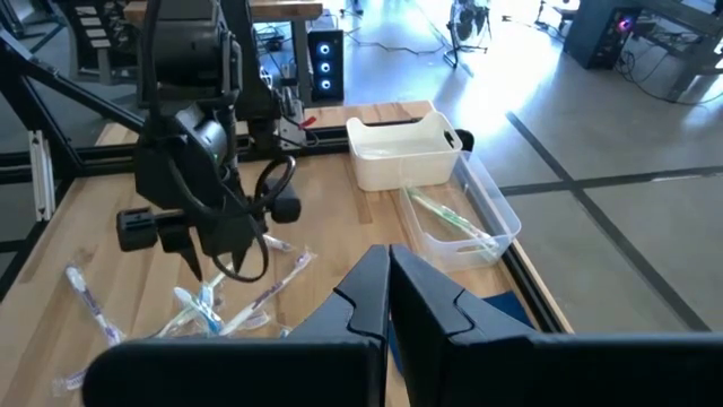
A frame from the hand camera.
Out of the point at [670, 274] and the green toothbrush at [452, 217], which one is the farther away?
The farther one is the point at [670, 274].
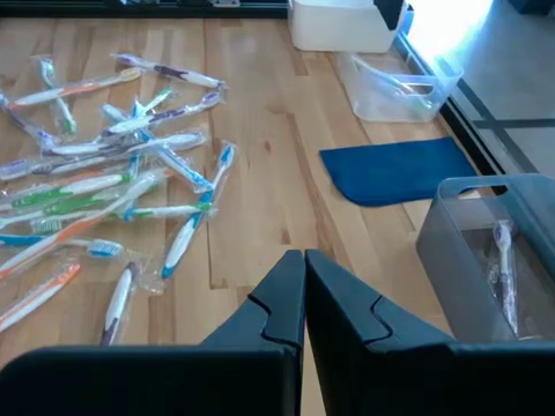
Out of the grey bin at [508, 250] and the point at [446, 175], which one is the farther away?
The farther one is the point at [446, 175].
